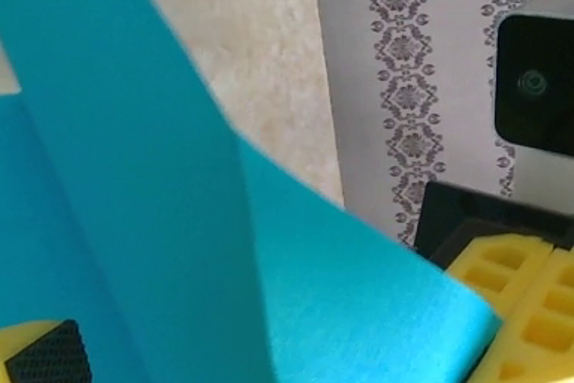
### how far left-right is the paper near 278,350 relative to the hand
left: 0.014 metres

